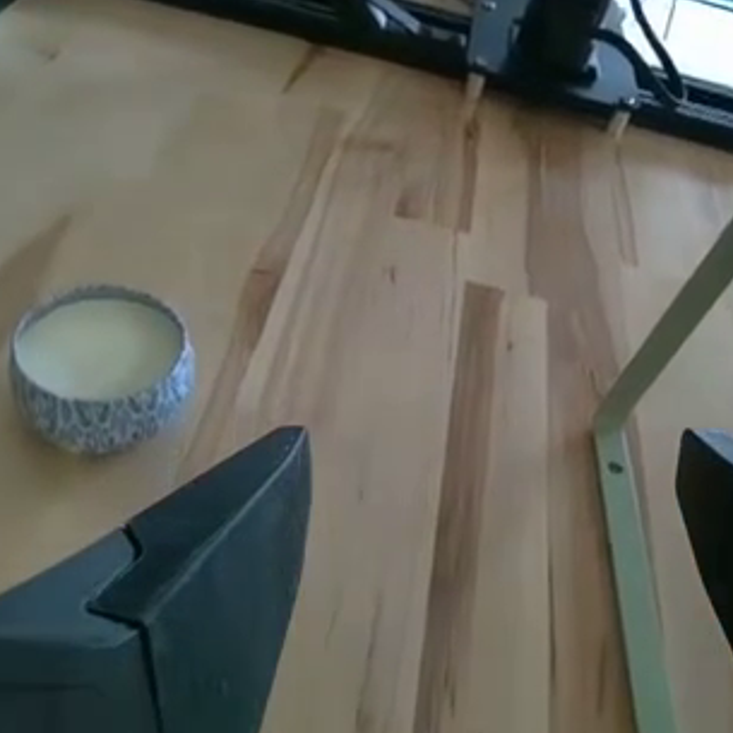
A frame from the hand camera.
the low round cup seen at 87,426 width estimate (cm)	6.0
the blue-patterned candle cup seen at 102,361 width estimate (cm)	6.0
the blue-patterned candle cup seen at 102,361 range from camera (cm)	27.8
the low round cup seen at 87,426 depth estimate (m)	0.262
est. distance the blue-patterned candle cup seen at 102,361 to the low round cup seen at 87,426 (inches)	1.1
